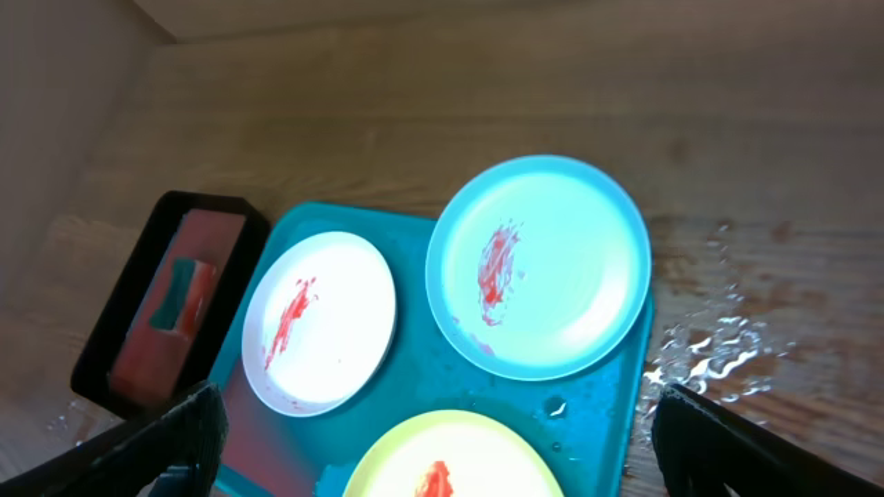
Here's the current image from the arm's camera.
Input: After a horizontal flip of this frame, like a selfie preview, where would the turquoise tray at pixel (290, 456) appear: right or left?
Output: right
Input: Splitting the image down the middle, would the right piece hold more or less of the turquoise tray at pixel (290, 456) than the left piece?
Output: less
